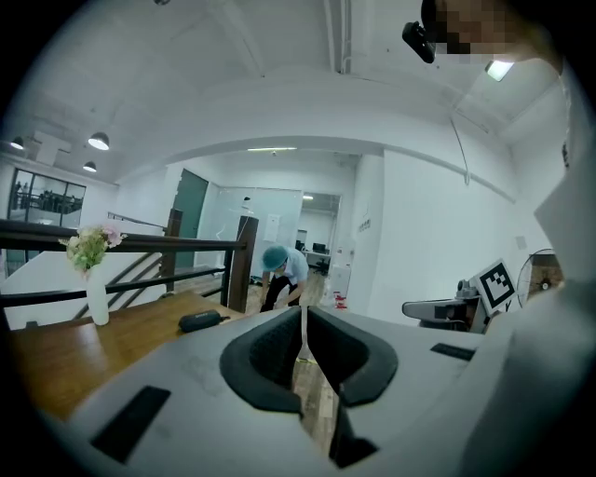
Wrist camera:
Depth of the case at (x=200, y=321) from the viewer?
A: 0.22 m
B: 0.38 m
C: 0.67 m
D: 1.17 m
B: 0.38 m
What is the distance between the camera and pixel (x=271, y=166)?
A: 3.32 m
B: 5.89 m
A: 3.32 m
Please report the distance between the lens and pixel (x=287, y=242).
A: 3.20 m
B: 4.88 m
C: 7.45 m
D: 2.10 m
A: 3.20 m
What's the camera depth reading for pixel (x=203, y=165)?
A: 2.85 m
B: 0.28 m
C: 1.32 m
D: 0.61 m
A: 2.85 m
What depth would a depth sensor at the camera report for pixel (x=264, y=217)?
A: 1.52 m
B: 3.33 m
C: 16.09 m
D: 7.32 m
B: 3.33 m
Has pixel (x=354, y=191) got more than 5 m of space between it and the camera?
A: No
B: Yes
A: No
